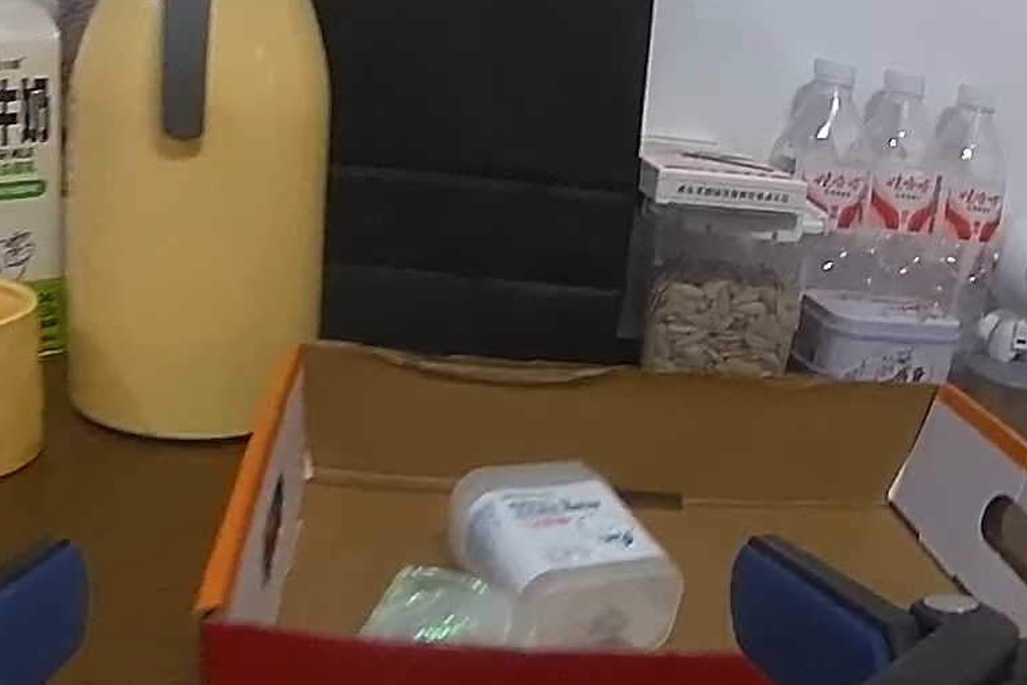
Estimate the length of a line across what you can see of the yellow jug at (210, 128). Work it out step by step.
True size ~ 13.1 cm
Opposite edges: (70, 124), (327, 132)
Size in pixels = sqrt((327 - 70)**2 + (132 - 124)**2) = 257 px
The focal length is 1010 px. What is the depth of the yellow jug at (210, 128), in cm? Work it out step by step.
Distance from the camera = focal length * true size / size in pixels = 1010 * 13.1 / 257 = 51.5 cm
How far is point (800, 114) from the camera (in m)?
0.702
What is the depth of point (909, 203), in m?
0.677
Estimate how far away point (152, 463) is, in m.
0.477
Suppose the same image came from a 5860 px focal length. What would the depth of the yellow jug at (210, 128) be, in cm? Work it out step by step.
Distance from the camera = focal length * true size / size in pixels = 5860 * 13.1 / 257 = 298.7 cm
